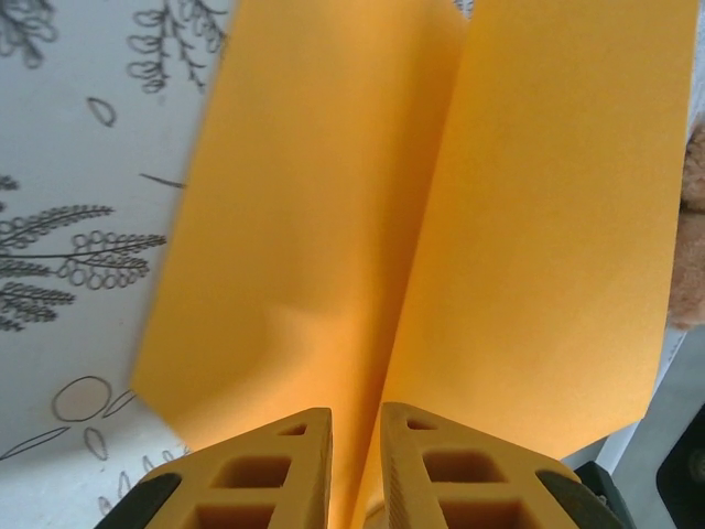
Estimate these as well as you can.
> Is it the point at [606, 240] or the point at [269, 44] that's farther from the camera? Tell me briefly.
The point at [606, 240], I'd say.
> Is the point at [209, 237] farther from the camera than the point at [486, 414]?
No.
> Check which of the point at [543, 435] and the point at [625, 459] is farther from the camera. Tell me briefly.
The point at [625, 459] is the farther one.
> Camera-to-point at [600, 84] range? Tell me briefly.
I'd say 97 mm.
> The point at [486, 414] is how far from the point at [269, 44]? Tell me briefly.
I'd say 108 mm.
